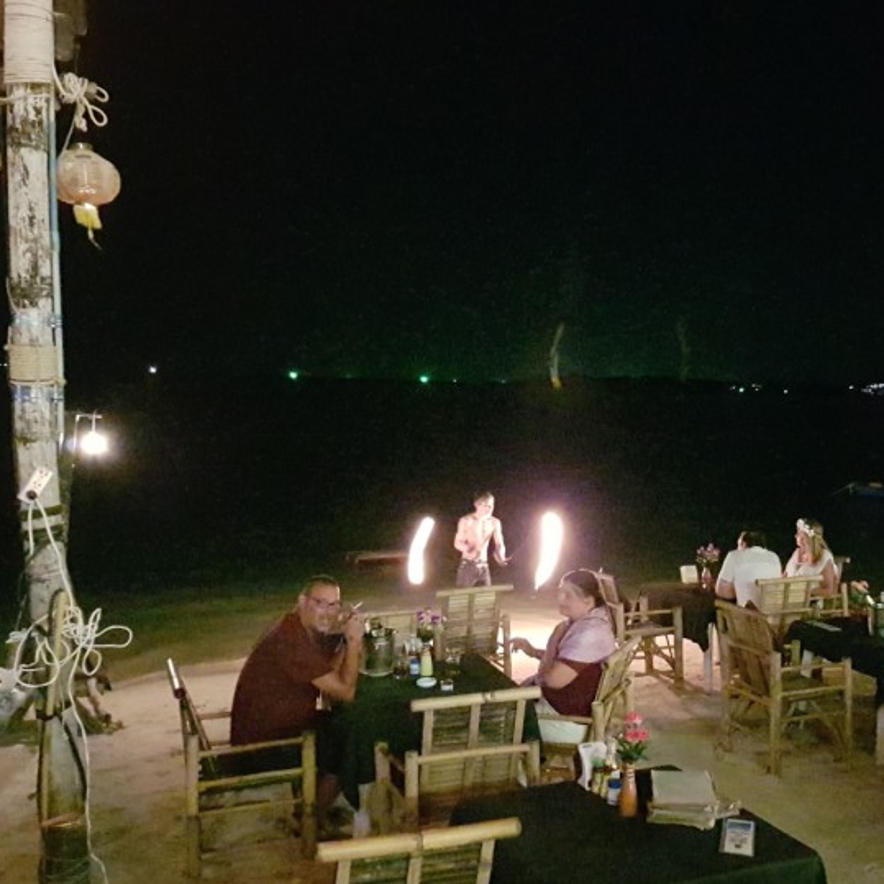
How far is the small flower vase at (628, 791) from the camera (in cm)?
317.3
